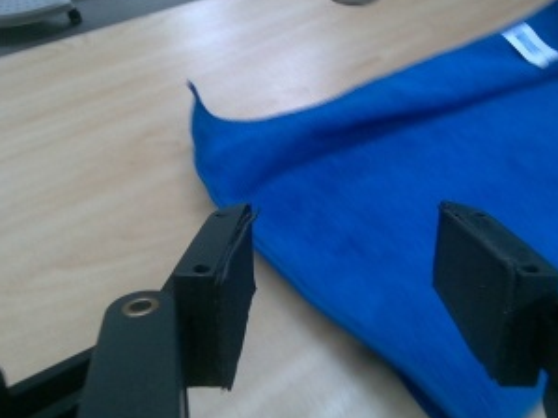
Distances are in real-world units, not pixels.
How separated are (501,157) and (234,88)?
18.3 centimetres

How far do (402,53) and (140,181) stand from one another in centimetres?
22.2

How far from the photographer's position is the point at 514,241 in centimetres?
7.8

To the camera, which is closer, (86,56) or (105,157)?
(105,157)

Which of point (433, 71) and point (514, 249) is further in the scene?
point (433, 71)

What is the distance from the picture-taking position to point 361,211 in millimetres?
209

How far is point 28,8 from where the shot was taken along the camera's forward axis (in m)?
1.52

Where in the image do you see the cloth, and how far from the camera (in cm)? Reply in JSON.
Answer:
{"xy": [467, 146], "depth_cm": 23.7}

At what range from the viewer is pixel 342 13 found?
14.42 inches

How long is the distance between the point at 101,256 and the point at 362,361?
0.13 meters

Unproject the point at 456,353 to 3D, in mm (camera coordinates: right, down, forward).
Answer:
(71, 58, 158)

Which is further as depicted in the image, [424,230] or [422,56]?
[422,56]

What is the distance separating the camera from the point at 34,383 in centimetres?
6.4

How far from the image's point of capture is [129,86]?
30.2 centimetres

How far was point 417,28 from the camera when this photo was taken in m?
0.34

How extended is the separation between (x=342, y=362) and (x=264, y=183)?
10.4 cm

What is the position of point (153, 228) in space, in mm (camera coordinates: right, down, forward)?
(-64, 10, 212)

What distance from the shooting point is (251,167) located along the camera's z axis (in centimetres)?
22.3
